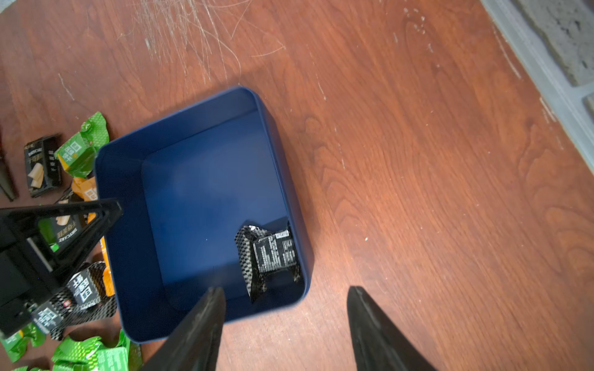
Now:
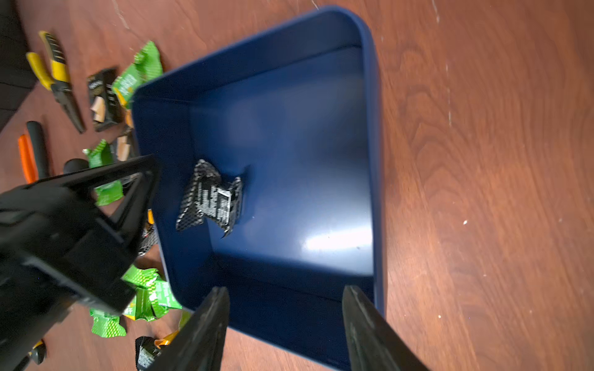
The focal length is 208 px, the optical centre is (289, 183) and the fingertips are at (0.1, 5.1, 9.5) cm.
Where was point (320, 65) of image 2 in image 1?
[239, 125]
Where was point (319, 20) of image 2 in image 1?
[233, 94]
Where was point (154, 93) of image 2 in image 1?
[114, 152]
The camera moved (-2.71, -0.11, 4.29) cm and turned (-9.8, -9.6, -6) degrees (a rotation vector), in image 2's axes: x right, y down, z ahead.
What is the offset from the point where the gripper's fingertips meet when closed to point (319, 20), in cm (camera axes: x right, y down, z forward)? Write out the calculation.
In image 1: (233, 94)
Lens distortion: small
With the camera's turn undone = (233, 94) rotated by (9.8, 9.6, 6) degrees = (278, 47)
Shift in x = 278 − 319 = -41 px
Pixels from centre = 278 − 289 = -11 px
Depth = (focal length × move right − pixels from centre × move ahead) / shift = (208 × (-2.71) − (-11) × 4.29) / (-41) = (-563.68 − (-47.19)) / (-41) = -516.49 / (-41) = 12.6 cm
Right of the camera ≈ 1.9 cm
Down from the camera ≈ -9.2 cm
Offset = (right, down, depth) − fingertips = (1.9, -9.2, 12.6) − (0.1, 5.1, 9.5) = (1.8, -14.3, 3.1) cm
Between the fingers? no
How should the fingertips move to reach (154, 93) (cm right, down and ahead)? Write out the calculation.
In image 1: (114, 152)
Lens distortion: small, but non-square pixels can throw off triangulation
Estimated depth ≈ 20.2 cm
Right of the camera ≈ -13.0 cm
Down from the camera ≈ -8.1 cm
Offset = (right, down, depth) − fingertips = (-13.0, -8.1, 20.2) − (0.1, 5.1, 9.5) = (-13.1, -13.2, 10.7) cm
Between the fingers? no
